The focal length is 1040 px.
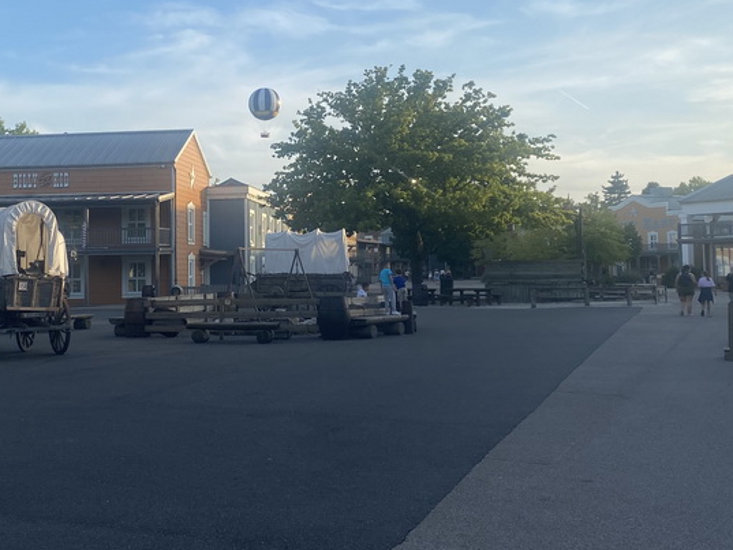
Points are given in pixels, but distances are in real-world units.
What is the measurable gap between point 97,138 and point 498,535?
4922 centimetres

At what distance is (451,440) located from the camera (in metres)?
9.93

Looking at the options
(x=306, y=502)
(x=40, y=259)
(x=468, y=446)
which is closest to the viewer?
(x=306, y=502)

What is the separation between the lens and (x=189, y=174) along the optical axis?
171 feet

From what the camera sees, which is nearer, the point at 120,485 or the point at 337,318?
the point at 120,485

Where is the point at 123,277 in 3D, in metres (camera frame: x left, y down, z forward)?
(11.61, 0.15, 48.99)

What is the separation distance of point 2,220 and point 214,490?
45.4 feet

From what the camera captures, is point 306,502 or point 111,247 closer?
point 306,502

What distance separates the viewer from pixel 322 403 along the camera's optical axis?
1227 cm

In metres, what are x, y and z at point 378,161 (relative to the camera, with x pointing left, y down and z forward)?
(-0.55, -5.33, 48.79)

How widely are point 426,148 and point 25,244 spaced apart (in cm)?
2976

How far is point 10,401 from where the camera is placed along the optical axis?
1235 centimetres

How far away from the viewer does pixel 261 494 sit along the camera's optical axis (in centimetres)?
744

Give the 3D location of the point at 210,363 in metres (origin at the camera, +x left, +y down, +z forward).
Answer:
(2.64, 1.50, 17.56)

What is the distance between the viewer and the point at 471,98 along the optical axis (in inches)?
1984

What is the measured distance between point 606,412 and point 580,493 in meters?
4.24

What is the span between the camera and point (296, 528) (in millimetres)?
6551

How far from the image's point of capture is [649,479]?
832 centimetres

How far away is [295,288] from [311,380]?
12.0 metres

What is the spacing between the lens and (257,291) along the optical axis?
2606 centimetres

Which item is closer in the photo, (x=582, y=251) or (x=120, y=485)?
(x=120, y=485)

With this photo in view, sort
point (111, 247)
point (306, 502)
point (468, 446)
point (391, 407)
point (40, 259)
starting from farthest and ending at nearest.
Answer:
point (111, 247), point (40, 259), point (391, 407), point (468, 446), point (306, 502)

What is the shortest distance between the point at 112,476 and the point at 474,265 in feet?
209
